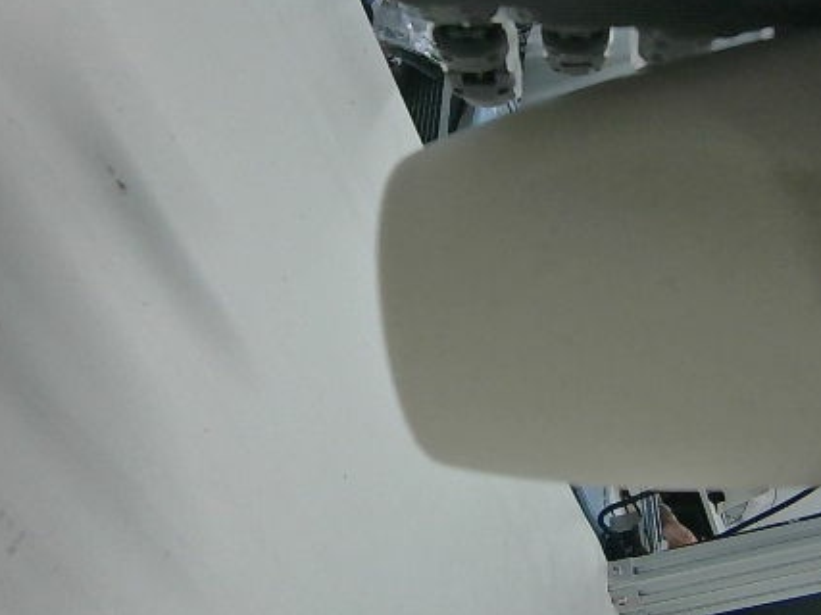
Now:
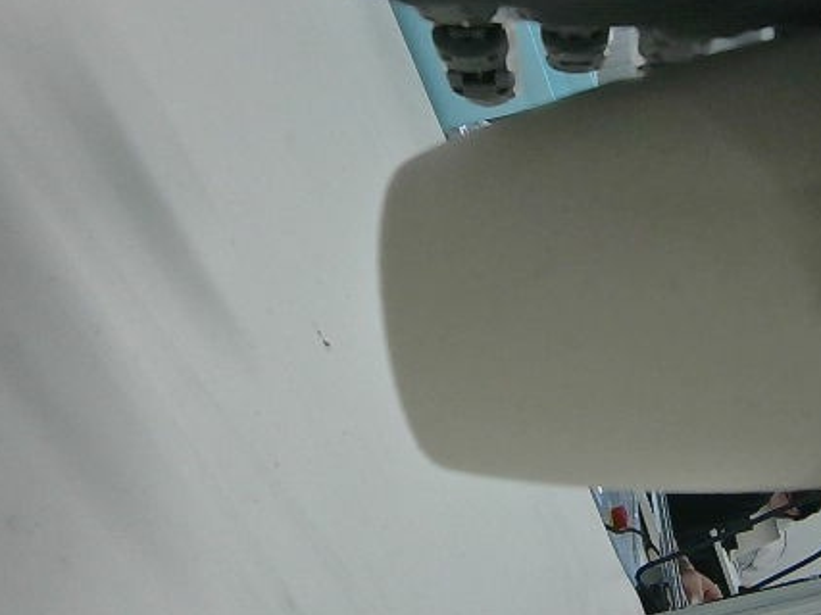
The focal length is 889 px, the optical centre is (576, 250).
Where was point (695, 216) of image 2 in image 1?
moved
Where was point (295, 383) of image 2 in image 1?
[50, 223]
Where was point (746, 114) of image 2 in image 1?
moved
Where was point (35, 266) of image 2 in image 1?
out of view
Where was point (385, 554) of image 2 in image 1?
[205, 465]
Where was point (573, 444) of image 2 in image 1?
moved
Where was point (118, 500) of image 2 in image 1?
out of view
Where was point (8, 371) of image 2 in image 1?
out of view
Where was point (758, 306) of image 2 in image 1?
moved
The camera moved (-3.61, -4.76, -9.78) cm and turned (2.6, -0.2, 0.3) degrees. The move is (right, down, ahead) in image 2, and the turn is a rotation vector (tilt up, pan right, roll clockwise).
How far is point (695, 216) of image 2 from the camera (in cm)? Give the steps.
In image 1: it moved, so can't triangulate
Estimated depth: about 11.0 cm
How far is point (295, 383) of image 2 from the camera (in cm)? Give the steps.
In image 1: (50, 223)
Lens distortion: small
Without the rotation = (50, 223) rotated by (-2.6, 0.2, -0.3) degrees = (54, 266)
Shift in x = 54 - 295 = -241 px
Pixels from centre = 54 - 576 = -522 px
Depth = (focal length * move right - pixels from centre * move ahead) / shift = (889 * (-3.61) - (-522) * (-9.78)) / (-241) = (-3209.29 - 5105.16) / (-241) = -8314.45 / (-241) = 34.5 cm
